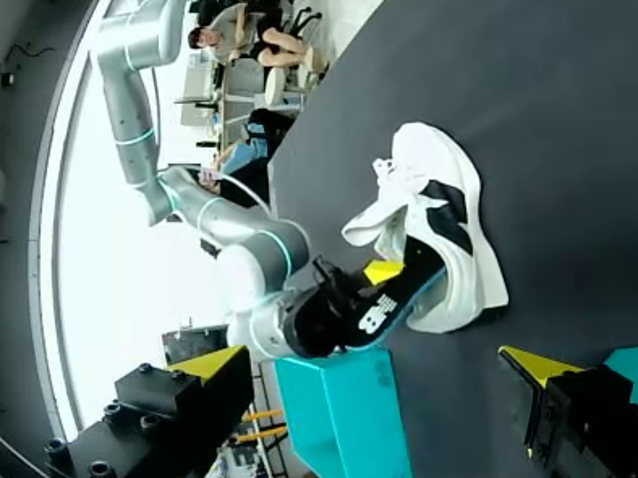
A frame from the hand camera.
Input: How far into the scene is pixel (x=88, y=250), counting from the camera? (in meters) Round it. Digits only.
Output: 2.78
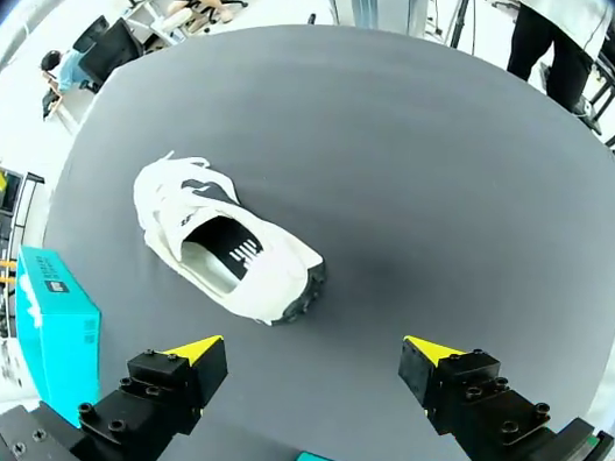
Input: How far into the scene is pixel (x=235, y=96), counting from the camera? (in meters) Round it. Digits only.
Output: 0.34
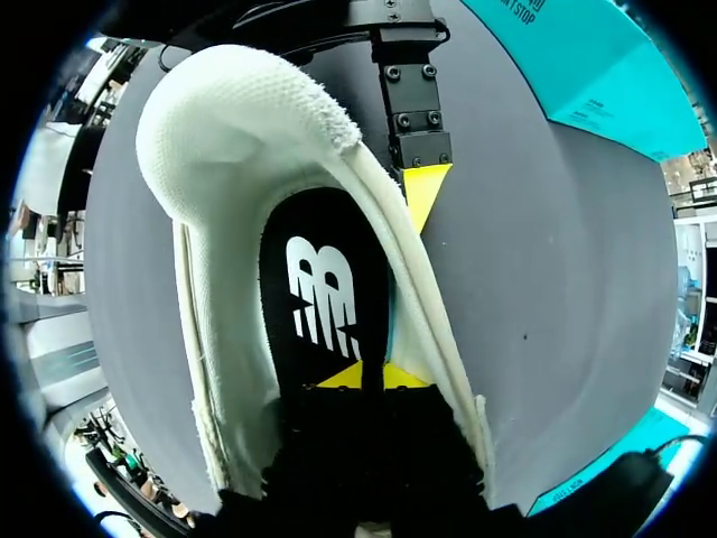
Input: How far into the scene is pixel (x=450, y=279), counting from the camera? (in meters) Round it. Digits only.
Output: 0.13
